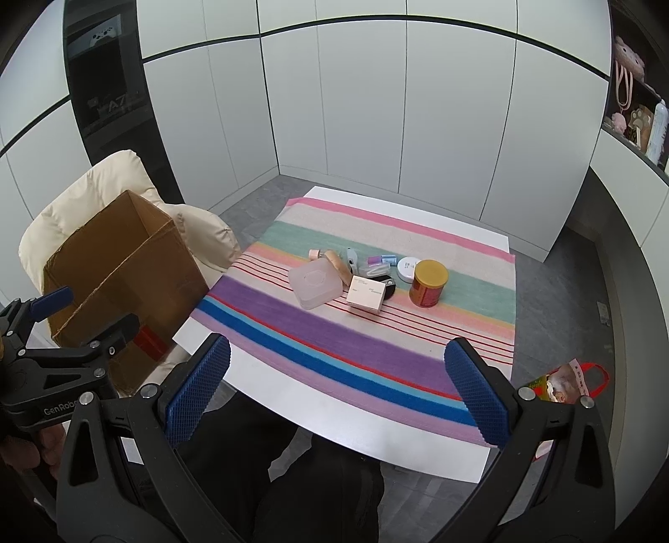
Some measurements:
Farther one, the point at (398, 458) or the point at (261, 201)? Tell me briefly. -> The point at (261, 201).
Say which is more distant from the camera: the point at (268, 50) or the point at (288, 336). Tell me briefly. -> My answer is the point at (268, 50).
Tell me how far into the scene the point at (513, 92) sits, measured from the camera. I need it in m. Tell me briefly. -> About 0.672m.
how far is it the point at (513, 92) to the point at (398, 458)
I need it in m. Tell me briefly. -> Roughly 1.204m in a straight line.
